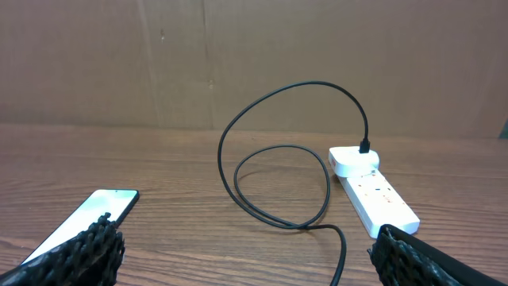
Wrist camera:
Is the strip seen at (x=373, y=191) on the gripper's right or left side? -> right
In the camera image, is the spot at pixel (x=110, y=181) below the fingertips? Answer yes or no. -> no
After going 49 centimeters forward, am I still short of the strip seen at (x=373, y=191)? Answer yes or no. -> no
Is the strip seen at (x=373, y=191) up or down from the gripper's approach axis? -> down
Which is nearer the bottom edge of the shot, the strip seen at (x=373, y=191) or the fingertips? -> the fingertips
